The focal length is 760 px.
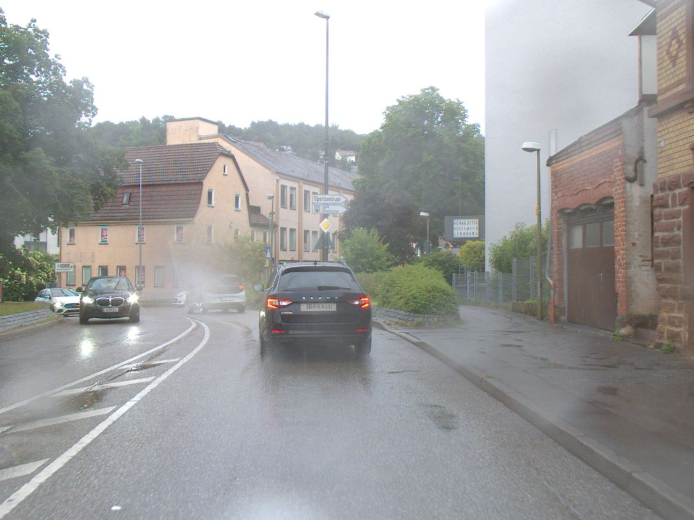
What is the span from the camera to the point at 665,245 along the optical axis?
11.9 m

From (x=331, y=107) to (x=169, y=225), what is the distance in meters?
31.4

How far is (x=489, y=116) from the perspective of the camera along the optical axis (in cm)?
2946

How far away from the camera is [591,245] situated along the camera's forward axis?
15610 millimetres

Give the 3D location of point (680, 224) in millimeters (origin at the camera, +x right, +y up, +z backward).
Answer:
(4926, 499, -11386)

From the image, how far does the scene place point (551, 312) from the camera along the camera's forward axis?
1747 centimetres

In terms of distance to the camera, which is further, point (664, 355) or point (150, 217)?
point (150, 217)

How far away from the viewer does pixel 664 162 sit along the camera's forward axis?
12044mm

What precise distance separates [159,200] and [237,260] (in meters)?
7.68

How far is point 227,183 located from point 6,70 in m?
29.9

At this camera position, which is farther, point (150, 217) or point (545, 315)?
point (150, 217)

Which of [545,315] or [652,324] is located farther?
[545,315]

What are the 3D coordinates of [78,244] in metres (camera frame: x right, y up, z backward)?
(-21.74, 1.17, -60.49)

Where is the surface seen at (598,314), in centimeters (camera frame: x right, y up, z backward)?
(499, -104, -1525)

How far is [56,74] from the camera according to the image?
32.7 metres

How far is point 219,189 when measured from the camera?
58996 millimetres

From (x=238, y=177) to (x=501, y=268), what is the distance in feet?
125

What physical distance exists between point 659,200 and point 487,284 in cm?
1446

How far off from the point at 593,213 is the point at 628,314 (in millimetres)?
2700

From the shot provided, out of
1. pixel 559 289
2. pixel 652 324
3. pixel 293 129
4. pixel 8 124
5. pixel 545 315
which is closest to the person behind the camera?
pixel 652 324

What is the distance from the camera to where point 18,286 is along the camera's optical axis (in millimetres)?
67677

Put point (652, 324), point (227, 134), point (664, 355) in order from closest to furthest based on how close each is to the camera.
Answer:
point (664, 355)
point (652, 324)
point (227, 134)

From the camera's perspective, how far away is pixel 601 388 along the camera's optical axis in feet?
27.5
